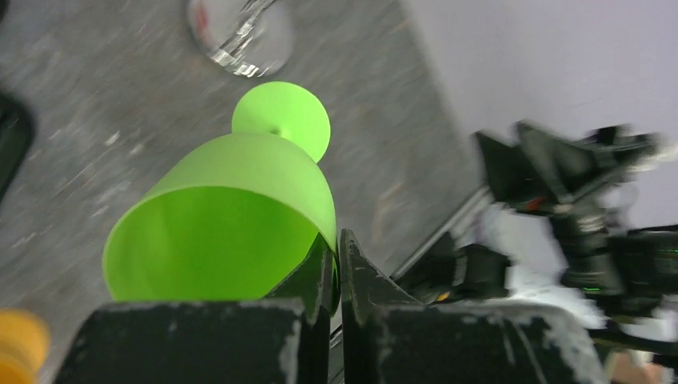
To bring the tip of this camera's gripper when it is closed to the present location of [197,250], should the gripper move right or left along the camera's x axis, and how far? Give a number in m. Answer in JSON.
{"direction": "left", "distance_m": 0.066}

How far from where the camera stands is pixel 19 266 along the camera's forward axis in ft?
1.003

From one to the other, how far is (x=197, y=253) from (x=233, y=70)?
348mm

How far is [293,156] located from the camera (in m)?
0.145

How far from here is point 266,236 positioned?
0.585ft

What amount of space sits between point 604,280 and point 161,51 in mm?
539

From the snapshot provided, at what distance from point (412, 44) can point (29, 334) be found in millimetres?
717

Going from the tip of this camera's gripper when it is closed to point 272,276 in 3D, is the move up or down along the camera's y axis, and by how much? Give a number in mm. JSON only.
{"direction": "down", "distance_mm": 22}

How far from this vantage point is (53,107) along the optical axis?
1.097ft

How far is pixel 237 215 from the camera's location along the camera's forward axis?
175mm

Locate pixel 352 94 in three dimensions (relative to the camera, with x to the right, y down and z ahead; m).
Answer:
(0.013, -0.165, 0.579)

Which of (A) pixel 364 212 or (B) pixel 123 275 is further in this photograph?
(A) pixel 364 212

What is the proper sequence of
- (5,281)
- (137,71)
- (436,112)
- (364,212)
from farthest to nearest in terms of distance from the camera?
1. (436,112)
2. (364,212)
3. (137,71)
4. (5,281)

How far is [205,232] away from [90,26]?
0.344 m

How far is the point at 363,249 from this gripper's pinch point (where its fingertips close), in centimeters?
40.7

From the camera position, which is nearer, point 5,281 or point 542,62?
point 5,281

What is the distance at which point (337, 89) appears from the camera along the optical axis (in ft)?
1.834

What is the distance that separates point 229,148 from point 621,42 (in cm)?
66.7

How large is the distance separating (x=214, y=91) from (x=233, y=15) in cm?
10.2

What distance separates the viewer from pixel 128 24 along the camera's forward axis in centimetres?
38.4

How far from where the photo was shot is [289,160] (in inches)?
5.46

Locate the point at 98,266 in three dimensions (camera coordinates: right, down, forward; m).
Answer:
(-0.244, 0.073, 0.340)

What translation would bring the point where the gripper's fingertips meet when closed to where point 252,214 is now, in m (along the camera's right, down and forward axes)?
(-0.046, -0.007, 0.030)

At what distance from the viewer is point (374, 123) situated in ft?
1.975

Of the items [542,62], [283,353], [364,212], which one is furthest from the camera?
[542,62]

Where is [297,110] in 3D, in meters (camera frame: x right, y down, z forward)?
(-0.034, -0.061, 0.254)

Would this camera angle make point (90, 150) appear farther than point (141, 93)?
No
